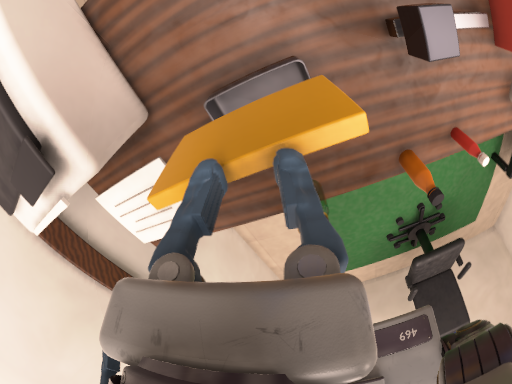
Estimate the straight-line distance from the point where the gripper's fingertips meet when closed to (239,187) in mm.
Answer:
325

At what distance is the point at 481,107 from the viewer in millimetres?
263

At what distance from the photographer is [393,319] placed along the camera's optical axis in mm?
289

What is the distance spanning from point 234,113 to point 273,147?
94mm

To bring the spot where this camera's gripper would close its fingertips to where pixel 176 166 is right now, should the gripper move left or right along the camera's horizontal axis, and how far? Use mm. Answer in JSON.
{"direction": "left", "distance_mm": 58}

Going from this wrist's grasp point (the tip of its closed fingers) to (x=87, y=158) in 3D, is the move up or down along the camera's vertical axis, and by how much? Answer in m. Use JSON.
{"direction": "up", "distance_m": 0.027}

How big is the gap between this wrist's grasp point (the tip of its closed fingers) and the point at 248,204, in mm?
359

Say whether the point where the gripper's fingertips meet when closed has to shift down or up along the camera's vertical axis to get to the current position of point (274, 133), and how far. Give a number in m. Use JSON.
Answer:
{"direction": "up", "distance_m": 0.022}

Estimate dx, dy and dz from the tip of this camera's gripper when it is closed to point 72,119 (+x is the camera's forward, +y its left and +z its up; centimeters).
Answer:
(5.7, 21.2, 7.3)

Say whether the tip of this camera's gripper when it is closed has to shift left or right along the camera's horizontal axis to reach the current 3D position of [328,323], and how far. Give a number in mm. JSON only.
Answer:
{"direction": "right", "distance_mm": 19}

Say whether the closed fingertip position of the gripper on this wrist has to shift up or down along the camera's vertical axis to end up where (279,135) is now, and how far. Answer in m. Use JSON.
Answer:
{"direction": "up", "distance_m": 0.020}

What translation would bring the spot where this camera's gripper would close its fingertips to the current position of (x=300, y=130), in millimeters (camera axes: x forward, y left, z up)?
(-11, -28, 21)

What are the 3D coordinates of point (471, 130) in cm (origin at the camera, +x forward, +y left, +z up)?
(30.4, -49.4, 14.1)

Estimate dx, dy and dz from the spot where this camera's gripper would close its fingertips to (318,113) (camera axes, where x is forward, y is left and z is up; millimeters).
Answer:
(-5, -40, 34)

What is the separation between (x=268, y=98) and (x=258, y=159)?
8.8cm

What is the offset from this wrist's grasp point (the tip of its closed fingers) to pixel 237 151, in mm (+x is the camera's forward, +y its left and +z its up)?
(5, 7, 12)

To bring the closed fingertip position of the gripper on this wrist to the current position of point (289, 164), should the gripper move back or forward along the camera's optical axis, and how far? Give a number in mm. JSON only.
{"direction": "back", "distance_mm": 19}

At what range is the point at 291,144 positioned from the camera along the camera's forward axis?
0.113 metres

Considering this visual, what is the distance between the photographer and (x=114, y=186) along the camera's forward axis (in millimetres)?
445

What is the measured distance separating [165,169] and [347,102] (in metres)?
0.145
